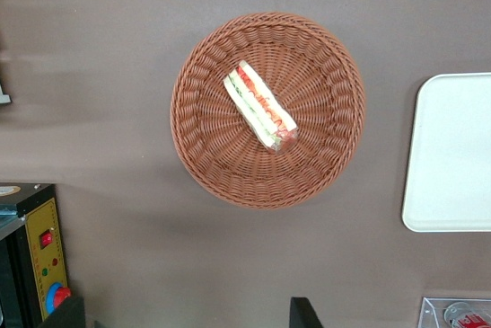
1. how far do the fingers have to go forward to get to the sandwich seen at <261, 105>
Answer in centimetres. Tell me briefly.
33.9 cm or so.
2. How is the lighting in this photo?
The scene is evenly and fairly brightly lit, with only soft shadows.
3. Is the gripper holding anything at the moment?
No, the gripper doesn't appear to be holding anything.
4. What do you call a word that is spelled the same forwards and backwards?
It is called a palindrome.
5. How much should the claw move across and up or down to aim at the sandwich seen at <261, 105>? Answer in centimetres. Answer in a sentence.
Go 7.7 cm right and 11.5 cm up.
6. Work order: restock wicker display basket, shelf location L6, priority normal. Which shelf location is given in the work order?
The shelf location given is L6.
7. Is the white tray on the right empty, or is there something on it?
The part of the white tray that is in view is empty.
